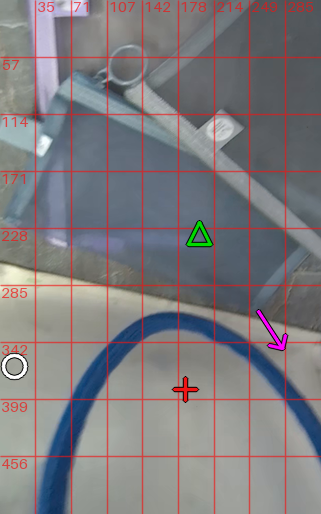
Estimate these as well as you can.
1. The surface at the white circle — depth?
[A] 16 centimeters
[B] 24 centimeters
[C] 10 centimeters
B
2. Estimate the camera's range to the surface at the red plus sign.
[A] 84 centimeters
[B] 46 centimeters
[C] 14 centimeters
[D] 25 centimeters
D
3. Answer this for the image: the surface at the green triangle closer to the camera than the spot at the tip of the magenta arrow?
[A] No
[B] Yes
B
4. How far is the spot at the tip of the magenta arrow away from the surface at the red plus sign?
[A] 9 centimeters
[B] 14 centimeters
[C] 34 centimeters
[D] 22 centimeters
B
